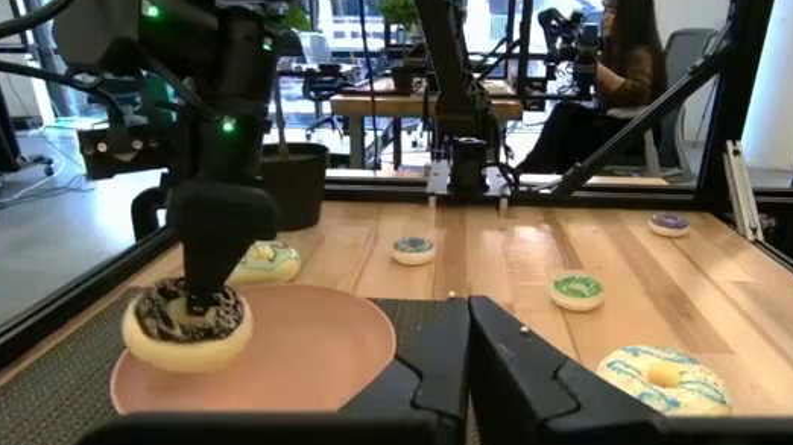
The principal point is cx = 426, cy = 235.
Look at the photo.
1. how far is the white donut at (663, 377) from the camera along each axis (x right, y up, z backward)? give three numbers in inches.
(6.3, -3.8, -13.0)
